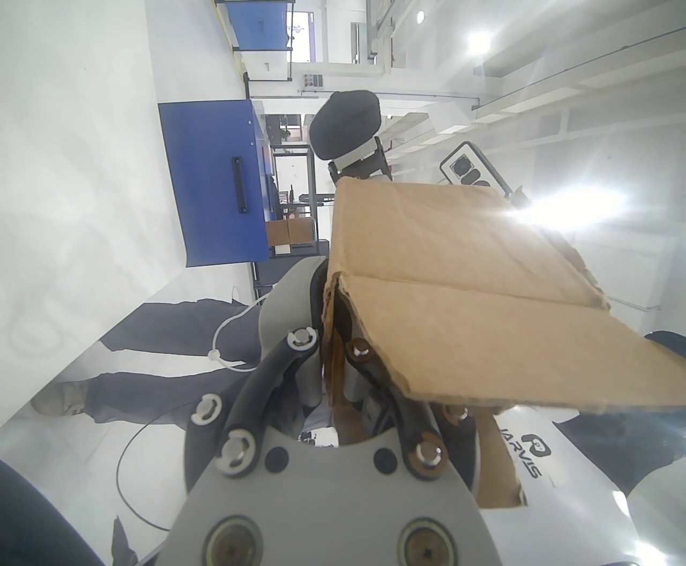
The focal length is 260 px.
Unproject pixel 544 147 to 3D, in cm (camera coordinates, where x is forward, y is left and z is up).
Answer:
(478.5, -415.7, 267.3)

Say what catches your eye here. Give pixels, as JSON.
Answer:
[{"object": "carton", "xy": [460, 300]}]

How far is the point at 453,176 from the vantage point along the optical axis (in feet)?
0.802

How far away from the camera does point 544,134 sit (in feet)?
15.483

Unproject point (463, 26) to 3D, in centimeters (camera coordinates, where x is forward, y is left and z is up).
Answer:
(455.0, -250.1, 493.9)

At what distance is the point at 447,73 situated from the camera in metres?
5.475

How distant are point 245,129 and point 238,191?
0.152 metres

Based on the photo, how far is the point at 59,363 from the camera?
0.814 feet

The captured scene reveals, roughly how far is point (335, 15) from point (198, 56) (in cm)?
453.7

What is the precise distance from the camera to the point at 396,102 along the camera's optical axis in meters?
6.204

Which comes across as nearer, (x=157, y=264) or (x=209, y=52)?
(x=157, y=264)

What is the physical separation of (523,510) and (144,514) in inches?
73.35

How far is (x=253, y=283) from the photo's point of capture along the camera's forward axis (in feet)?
17.270

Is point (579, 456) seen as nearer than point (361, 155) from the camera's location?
No

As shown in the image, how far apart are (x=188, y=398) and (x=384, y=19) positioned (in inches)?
307.24

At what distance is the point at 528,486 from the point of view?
0.278 meters

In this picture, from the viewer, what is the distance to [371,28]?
5585mm

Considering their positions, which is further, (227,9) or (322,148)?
(227,9)
